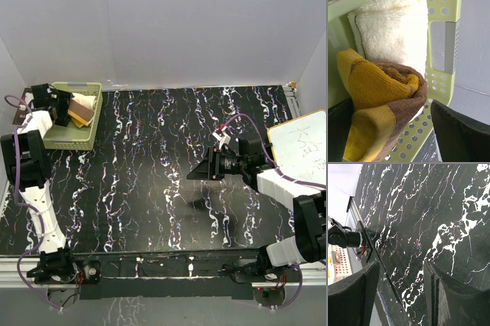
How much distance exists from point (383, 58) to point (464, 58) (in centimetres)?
19.4

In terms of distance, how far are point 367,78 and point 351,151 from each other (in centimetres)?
6.1

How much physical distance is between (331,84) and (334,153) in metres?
0.081

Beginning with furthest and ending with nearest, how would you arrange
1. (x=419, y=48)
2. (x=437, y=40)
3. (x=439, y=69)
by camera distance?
(x=439, y=69) → (x=437, y=40) → (x=419, y=48)

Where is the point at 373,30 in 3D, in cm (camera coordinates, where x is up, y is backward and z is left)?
(4.4, -12.6, 3.1)

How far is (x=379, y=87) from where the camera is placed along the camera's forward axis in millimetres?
104

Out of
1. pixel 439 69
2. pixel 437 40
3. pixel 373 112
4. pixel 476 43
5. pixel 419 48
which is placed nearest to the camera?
pixel 373 112

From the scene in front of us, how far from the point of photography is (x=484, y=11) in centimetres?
21.4

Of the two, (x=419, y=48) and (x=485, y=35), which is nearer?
(x=419, y=48)

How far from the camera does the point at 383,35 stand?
0.129 metres

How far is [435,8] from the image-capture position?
16.6 centimetres

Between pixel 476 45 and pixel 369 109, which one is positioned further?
pixel 476 45

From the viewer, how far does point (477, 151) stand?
0.220 ft

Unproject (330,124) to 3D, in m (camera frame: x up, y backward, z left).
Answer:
(-0.029, -0.091, 0.052)

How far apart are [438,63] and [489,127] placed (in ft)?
0.502

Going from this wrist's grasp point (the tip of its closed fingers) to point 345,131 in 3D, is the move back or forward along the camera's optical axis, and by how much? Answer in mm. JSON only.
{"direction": "back", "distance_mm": 32}

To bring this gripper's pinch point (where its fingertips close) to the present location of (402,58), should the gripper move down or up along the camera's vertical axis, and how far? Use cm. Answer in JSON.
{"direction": "up", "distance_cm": 4.3}

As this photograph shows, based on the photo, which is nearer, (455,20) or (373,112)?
(373,112)

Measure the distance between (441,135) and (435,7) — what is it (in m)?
0.132

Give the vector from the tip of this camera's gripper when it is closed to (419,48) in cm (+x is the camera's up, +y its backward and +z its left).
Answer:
(5.5, -1.0, -2.8)

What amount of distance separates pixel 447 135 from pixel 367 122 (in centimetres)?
5.5

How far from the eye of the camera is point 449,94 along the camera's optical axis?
0.824 ft

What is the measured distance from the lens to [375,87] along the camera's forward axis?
4.11 inches

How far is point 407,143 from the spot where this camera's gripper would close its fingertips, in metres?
0.098

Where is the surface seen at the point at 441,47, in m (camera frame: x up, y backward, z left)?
(0.046, -0.204, -0.044)

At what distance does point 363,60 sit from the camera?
10.6 centimetres

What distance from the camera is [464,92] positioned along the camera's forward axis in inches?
13.84
